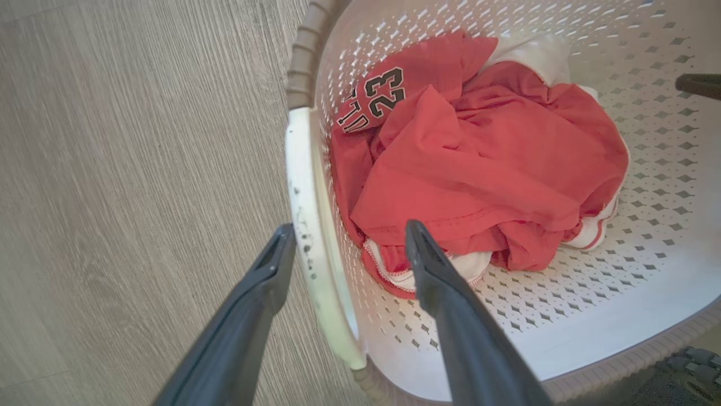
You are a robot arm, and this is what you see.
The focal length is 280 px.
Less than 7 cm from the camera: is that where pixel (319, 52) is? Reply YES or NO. NO.
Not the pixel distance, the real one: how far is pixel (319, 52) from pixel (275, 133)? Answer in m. Approximately 0.145 m.
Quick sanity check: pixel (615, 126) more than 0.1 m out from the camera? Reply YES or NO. YES.
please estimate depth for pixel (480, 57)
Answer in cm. Approximately 20.1 cm.
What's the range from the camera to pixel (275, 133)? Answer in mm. Approximately 251 mm.
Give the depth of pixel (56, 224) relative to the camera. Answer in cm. Approximately 23.9 cm.
